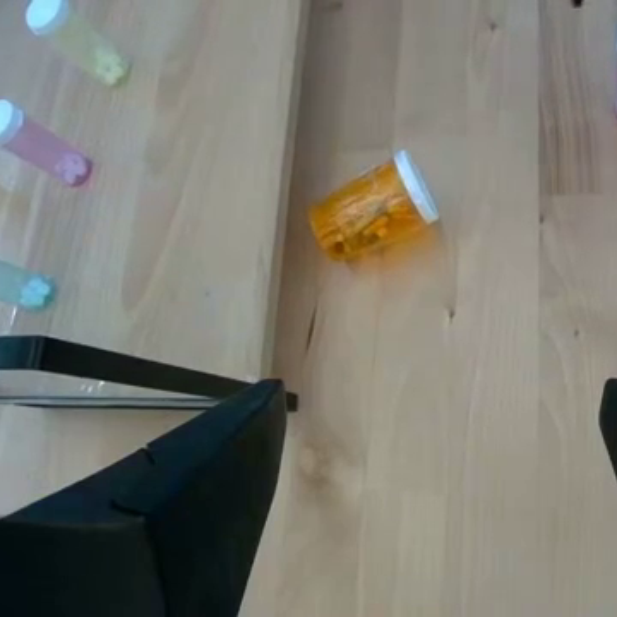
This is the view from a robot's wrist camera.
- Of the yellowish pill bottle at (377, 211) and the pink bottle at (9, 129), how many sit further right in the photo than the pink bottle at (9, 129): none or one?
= one
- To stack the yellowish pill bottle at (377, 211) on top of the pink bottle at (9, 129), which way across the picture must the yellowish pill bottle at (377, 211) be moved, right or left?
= left
